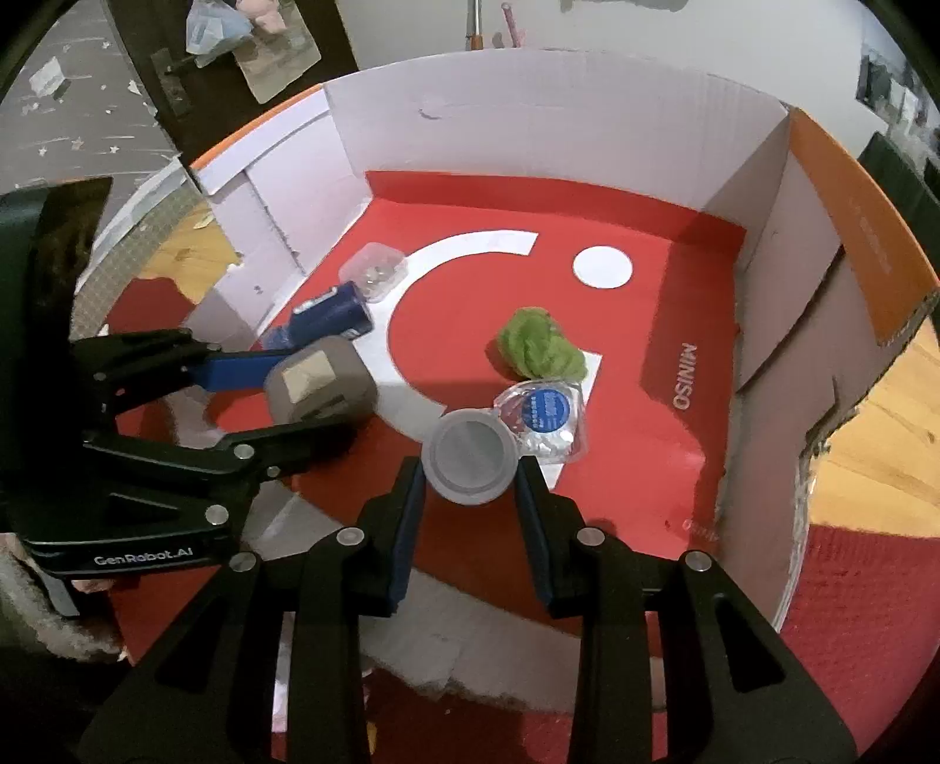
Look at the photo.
Can I get the width of the white round lid?
A) 5cm B) 3cm
B

Which lies at a shorter distance from the camera: the white round lid or the cardboard box?
A) the white round lid B) the cardboard box
A

